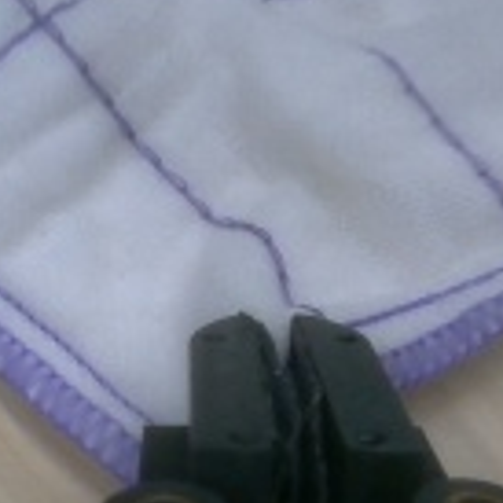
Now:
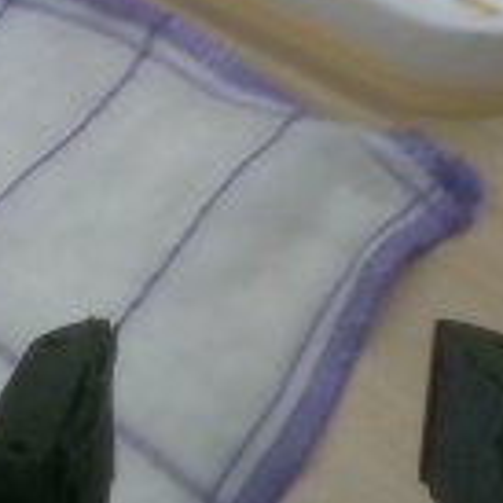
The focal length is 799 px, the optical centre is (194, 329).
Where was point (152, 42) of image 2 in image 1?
out of view
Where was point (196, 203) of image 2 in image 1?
out of view
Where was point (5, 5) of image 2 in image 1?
out of view
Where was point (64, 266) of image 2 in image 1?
out of view
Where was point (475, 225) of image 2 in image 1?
out of view
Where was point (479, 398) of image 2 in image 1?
on the gripper
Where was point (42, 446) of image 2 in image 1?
on the gripper
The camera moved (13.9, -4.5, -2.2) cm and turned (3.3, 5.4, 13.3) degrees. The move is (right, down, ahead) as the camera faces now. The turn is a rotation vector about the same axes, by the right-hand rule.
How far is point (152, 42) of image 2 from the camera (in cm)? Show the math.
Match in image 1: out of view, so can't triangulate
Depth by eye ≈ 20.7 cm
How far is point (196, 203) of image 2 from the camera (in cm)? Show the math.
Match in image 1: out of view, so can't triangulate
Depth by eye ≈ 18.1 cm
